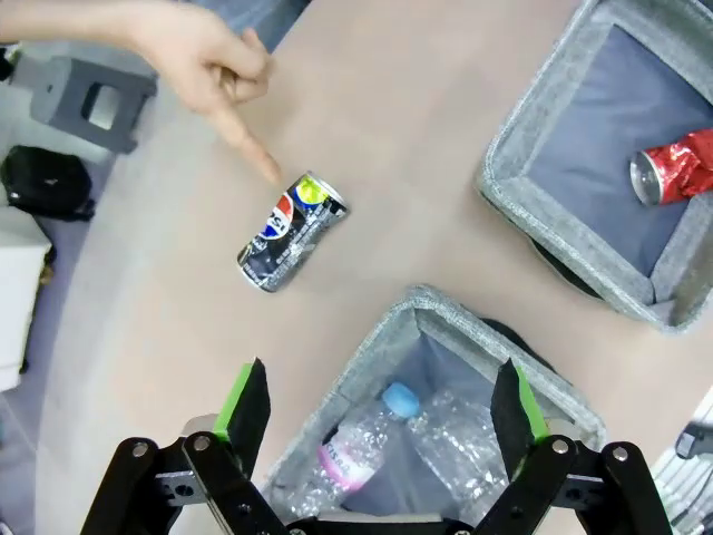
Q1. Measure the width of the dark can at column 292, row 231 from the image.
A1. Approx. 5.2 centimetres.

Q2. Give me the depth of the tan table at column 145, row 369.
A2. Approx. 44.1 centimetres.

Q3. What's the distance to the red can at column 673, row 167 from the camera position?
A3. Approx. 29.5 centimetres.

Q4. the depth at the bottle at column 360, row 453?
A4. Approx. 37.1 centimetres.

